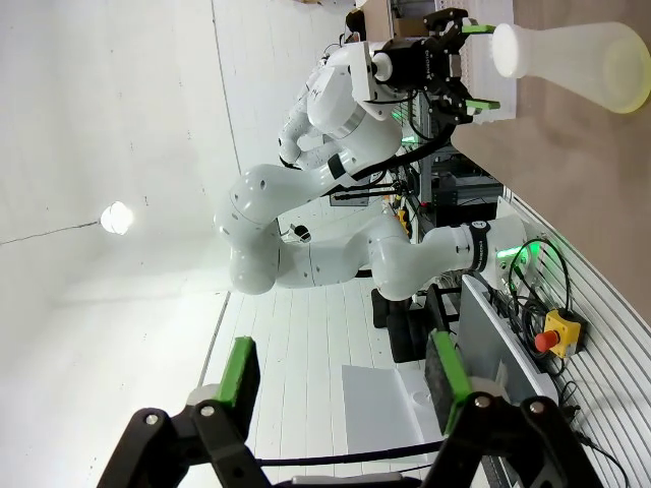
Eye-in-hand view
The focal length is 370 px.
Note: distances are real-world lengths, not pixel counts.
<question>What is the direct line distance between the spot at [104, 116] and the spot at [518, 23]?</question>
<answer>13.5 feet</answer>
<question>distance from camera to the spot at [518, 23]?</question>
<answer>1.5 feet</answer>
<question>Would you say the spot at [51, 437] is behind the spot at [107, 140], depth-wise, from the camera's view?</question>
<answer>no</answer>
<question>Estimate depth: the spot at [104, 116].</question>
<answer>10.9 feet</answer>
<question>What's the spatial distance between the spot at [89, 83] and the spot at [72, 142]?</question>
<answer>2.4 feet</answer>
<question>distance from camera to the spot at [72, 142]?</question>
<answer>11.1 feet</answer>
